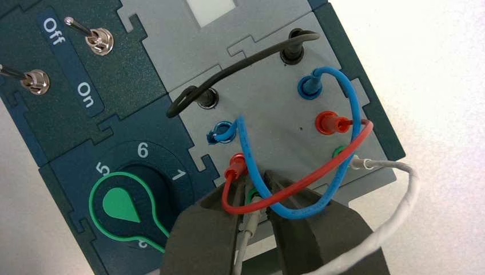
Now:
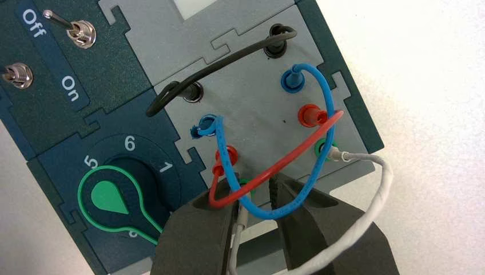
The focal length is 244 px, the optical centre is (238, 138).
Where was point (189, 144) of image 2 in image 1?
[203, 151]
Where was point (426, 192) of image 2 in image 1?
[447, 206]
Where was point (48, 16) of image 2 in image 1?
[69, 23]
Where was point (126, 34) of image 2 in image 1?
[143, 41]
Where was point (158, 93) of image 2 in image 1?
[173, 98]
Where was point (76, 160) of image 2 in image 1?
[88, 167]
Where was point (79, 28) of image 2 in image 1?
[97, 35]
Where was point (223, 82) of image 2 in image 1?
[239, 89]
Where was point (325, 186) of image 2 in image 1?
[342, 196]
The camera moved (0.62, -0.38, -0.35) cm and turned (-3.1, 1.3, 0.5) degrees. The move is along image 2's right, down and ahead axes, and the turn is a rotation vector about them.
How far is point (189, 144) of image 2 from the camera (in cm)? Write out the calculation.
In image 1: (203, 151)
Lens distortion: small
Corrected for the turn = (203, 151) rotated by (3.1, -1.3, -0.5) degrees = (197, 138)
Shift in x = 197 - 189 = 8 px, too small to triangulate
Depth by eye: about 15.8 cm
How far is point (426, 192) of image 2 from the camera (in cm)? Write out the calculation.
In image 1: (447, 206)
Lens distortion: small
Corrected for the turn = (447, 206) rotated by (3.1, -1.3, -0.5) degrees = (435, 189)
Shift in x = 435 - 426 = 9 px, too small to triangulate
Depth by eye: about 23.2 cm
